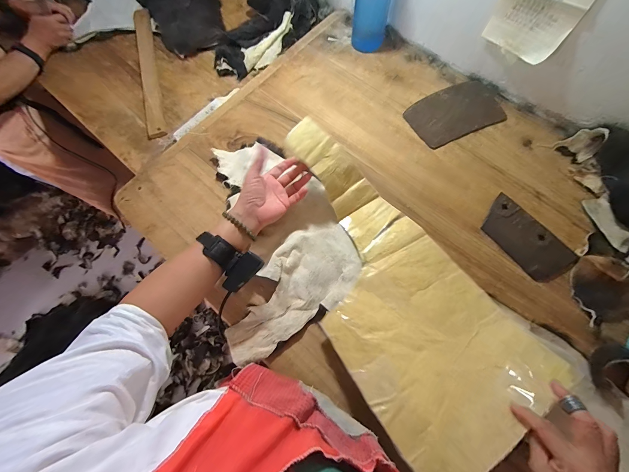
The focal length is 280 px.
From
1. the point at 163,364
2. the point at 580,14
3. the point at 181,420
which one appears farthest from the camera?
the point at 580,14

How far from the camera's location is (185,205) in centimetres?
57.8

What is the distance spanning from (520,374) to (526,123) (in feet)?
1.740

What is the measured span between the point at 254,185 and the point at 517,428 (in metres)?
0.502

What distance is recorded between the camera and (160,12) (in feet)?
2.718

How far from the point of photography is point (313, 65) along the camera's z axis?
0.709 meters

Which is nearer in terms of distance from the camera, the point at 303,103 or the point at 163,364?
the point at 163,364

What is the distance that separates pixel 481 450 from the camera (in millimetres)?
351

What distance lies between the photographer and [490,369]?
41.1cm

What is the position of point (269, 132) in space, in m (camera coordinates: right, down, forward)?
(-0.104, -0.241, 0.638)

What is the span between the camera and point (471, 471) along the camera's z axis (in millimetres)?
337

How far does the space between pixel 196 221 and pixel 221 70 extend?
1.550 ft

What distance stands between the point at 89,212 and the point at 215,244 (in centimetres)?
178.9

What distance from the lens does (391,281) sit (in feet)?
1.612

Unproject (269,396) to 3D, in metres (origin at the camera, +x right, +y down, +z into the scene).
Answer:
(-0.049, 0.173, 0.297)

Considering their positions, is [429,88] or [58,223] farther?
[58,223]

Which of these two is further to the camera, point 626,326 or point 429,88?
point 429,88

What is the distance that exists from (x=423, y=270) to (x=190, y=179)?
51.7 centimetres

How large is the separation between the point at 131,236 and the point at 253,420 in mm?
1783

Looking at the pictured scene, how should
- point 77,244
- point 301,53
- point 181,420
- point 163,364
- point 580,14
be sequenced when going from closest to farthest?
1. point 181,420
2. point 163,364
3. point 580,14
4. point 301,53
5. point 77,244

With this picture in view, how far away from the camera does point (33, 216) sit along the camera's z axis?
1621 mm

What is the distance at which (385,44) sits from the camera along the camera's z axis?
27.93 inches

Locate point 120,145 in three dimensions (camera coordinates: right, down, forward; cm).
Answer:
(-49.2, -23.0, 69.9)
